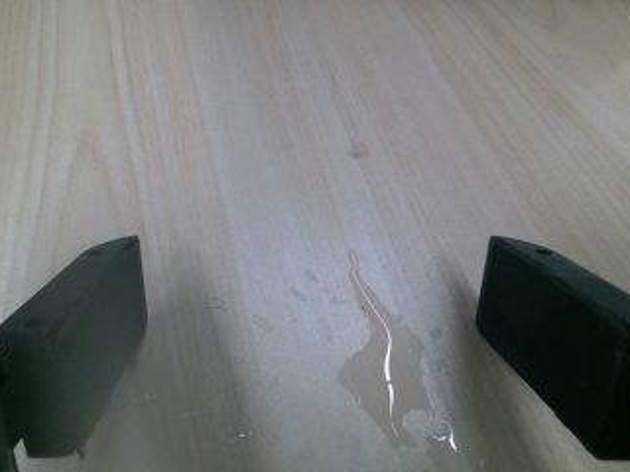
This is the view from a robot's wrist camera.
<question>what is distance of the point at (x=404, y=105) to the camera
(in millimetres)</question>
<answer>140 mm</answer>
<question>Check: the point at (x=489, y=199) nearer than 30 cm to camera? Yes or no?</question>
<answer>Yes</answer>
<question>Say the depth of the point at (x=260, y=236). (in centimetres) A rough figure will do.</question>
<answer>11 cm</answer>
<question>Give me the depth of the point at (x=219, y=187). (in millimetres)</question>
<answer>119 mm</answer>
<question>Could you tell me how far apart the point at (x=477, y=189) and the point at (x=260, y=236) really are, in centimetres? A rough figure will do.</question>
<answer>6 cm</answer>
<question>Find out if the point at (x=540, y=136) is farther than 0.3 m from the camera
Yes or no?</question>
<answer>No</answer>
